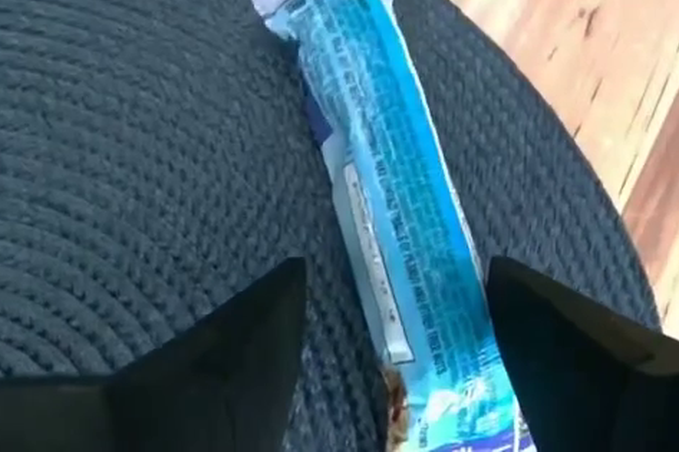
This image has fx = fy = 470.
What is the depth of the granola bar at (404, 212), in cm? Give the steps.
Actual span ≈ 2.5 cm
Edges: (342, 232), (456, 197)
Span in pixels = √((456 − 342)² + (232 − 197)²) = 119 px
Distance = focal length × actual span / span in pixels = 470 × 2.5 / 119 = 9.9 cm
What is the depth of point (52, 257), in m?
0.109
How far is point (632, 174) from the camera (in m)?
0.141
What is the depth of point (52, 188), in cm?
11.3
